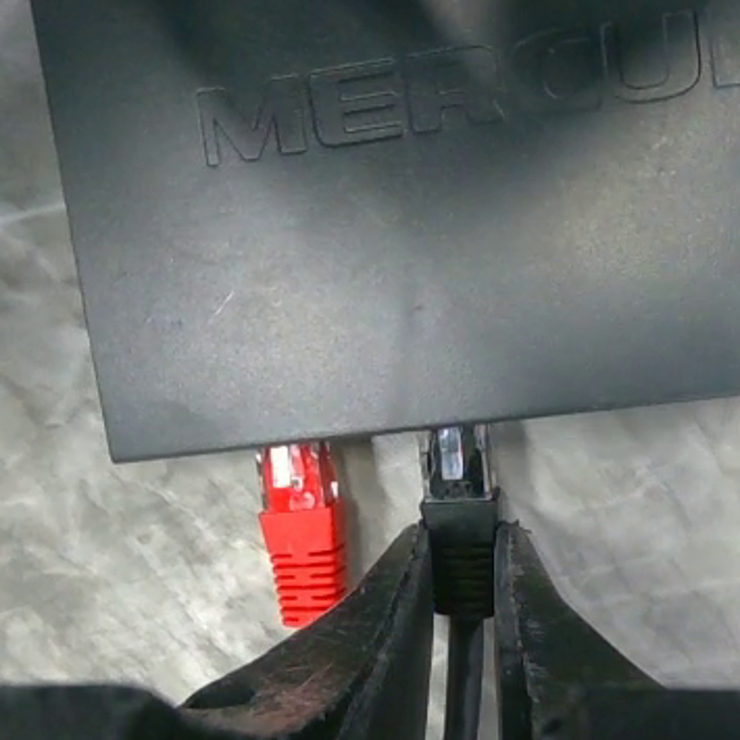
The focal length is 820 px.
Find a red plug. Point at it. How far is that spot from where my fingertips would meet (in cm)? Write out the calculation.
Where the fingertips would meet: pixel (463, 543), depth ~ 14.9 cm
Red plug: pixel (303, 513), depth ~ 14.4 cm
Ahead = object depth - fingertip depth = 14.4 - 14.9 = -0.5 cm
Right of the fingertips ~ -2.8 cm
Down from the fingertips ~ -0.6 cm
Total distance = sqrt(ahead**2 + right**2 + down**2) = sqrt((-0.5)**2 + (-2.8)**2 + (-0.6)**2) = 2.9 cm
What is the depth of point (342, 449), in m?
0.156
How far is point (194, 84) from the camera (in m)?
0.123
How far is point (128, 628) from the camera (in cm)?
16.7
